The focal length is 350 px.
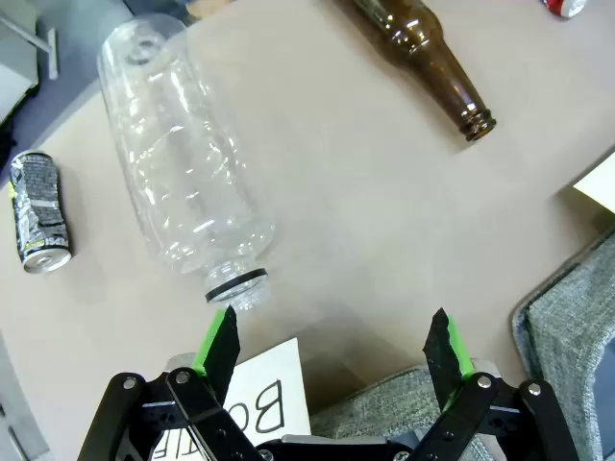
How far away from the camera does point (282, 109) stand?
257 millimetres

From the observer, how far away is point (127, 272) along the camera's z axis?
0.267 meters

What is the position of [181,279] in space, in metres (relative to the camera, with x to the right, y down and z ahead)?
(-0.098, 0.034, 0.258)

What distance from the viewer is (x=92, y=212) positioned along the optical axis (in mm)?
279

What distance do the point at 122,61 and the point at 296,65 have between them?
0.136m

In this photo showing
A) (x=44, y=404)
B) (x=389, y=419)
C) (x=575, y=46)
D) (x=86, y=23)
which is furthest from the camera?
(x=86, y=23)

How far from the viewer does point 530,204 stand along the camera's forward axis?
0.724 ft

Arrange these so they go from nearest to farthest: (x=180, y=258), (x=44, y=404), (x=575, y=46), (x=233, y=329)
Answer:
(x=233, y=329), (x=180, y=258), (x=575, y=46), (x=44, y=404)

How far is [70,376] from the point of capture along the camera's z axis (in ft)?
0.890

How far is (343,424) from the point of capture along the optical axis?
0.596 ft

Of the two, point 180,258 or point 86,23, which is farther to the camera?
point 86,23

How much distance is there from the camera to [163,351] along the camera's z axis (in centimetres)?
25.6

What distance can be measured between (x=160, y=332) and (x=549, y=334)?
27.8cm

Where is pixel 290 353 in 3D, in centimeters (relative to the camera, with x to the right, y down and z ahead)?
(-1.1, 7.5, 21.2)

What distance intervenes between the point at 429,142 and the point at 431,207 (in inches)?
1.91

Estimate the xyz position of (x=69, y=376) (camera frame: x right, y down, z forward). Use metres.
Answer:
(-0.238, 0.141, 0.272)

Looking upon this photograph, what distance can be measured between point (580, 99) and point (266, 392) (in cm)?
33.7

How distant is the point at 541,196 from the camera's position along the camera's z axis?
220 millimetres

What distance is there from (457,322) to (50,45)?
1.917 m

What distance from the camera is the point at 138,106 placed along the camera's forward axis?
7.88 inches

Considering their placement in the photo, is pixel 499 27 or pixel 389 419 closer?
pixel 389 419

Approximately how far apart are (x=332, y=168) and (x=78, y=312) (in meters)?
0.265
